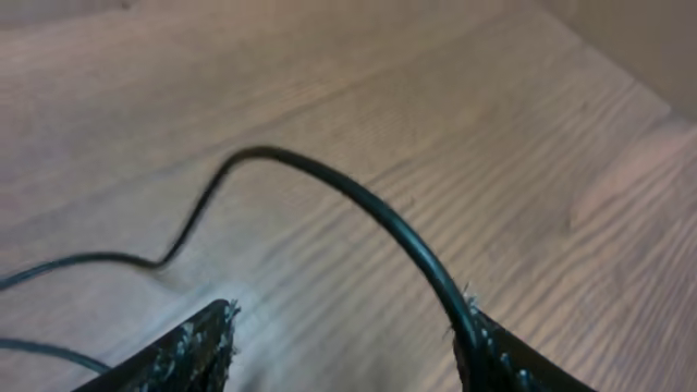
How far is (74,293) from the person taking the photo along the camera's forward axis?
7.61 inches

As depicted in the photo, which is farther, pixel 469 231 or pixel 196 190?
pixel 469 231

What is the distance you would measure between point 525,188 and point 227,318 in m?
0.278

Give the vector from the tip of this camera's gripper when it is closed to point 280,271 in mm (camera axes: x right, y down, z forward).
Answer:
(-42, 13, 127)

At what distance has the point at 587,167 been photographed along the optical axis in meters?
0.327

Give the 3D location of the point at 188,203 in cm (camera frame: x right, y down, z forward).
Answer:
(-10.6, 0.4, 23.3)

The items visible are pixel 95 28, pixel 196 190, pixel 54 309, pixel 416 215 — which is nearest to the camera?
pixel 54 309

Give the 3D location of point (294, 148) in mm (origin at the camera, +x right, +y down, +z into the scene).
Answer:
(-42, -37, 271)

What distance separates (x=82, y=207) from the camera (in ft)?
0.712

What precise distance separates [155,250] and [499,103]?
1.057ft

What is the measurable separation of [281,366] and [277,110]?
0.188 meters

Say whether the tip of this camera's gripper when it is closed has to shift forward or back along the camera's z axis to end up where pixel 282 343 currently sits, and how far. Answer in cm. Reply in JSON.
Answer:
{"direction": "forward", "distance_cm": 10.7}

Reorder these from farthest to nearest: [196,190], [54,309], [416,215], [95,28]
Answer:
[95,28]
[416,215]
[196,190]
[54,309]

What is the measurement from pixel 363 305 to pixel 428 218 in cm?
8.4

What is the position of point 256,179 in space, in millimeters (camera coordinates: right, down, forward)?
(-66, -13, 252)

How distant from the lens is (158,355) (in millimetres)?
65

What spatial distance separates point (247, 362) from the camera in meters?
0.194

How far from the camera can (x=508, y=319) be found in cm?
23.8

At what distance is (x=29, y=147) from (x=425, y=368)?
11.38 inches

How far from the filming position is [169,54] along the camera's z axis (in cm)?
29.2

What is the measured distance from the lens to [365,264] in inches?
9.30

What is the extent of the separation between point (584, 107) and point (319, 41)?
28.5 cm

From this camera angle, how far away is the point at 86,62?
0.888 ft

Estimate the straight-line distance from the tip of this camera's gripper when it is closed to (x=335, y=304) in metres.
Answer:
0.129

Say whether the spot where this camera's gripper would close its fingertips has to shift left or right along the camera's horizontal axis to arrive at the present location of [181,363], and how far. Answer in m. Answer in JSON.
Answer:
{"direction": "left", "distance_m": 0.031}

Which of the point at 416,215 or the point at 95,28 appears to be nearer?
the point at 416,215

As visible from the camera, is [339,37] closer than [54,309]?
No
